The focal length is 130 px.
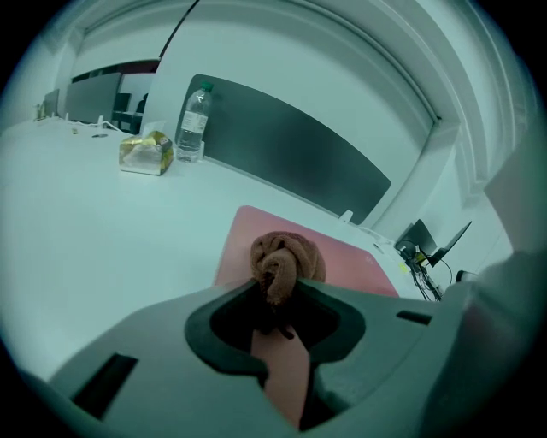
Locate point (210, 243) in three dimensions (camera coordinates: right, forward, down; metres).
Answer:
(-0.079, 0.153, 0.032)

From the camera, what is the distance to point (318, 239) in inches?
11.10

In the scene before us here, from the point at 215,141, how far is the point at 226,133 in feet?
0.131

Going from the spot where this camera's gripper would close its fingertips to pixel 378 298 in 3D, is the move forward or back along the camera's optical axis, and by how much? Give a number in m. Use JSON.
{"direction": "back", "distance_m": 0.061}

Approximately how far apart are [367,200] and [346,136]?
0.370m

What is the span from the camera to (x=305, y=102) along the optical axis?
1.567 feet

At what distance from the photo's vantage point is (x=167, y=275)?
9.9 cm

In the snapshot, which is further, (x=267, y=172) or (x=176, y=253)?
(x=267, y=172)

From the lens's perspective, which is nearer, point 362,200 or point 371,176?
point 371,176

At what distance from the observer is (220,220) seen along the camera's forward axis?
19.6 centimetres

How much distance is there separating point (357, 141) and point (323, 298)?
805mm

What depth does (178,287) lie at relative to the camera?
95 mm

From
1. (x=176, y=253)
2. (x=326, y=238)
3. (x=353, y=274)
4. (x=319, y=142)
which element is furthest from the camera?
(x=319, y=142)

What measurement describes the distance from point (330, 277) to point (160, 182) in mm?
350

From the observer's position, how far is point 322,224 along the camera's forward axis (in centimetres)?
37.1

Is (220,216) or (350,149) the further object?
(350,149)

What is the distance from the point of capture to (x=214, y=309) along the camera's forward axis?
5.2cm

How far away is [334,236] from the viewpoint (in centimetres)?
34.3

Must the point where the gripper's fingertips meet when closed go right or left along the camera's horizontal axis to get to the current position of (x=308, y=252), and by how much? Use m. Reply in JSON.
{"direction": "right", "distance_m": 0.024}

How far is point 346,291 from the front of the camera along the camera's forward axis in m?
0.064

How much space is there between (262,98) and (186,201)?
332mm

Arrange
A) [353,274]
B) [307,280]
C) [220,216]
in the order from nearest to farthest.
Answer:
[307,280]
[220,216]
[353,274]

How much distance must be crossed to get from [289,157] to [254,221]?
0.256 meters

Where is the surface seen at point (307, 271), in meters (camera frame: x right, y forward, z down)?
(0.029, 0.102, 0.045)

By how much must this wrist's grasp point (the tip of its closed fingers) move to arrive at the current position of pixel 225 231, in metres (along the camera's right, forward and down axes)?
(-0.078, 0.071, -0.034)

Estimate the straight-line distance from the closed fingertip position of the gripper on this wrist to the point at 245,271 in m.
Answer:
0.051

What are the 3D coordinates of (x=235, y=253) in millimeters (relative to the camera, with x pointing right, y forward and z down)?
(-47, 155, 44)
